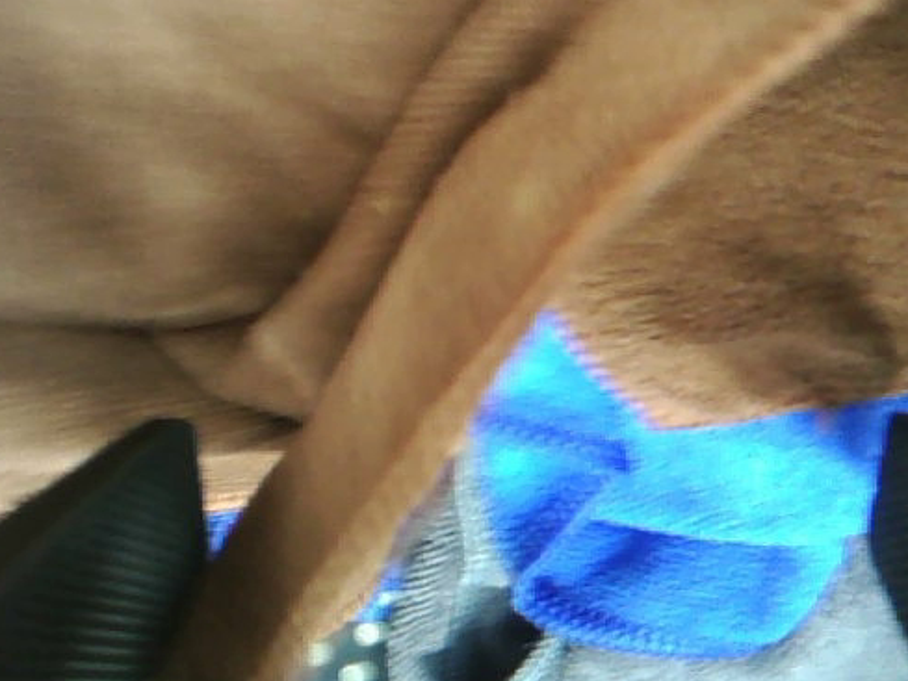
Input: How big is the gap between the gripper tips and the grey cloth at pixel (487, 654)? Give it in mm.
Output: Estimated at 82mm.
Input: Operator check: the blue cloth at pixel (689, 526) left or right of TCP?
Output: right
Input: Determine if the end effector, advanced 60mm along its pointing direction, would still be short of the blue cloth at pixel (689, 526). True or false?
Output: False
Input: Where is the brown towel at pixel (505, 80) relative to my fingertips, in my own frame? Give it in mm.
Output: 3mm to the left, 52mm up and 4mm forward.
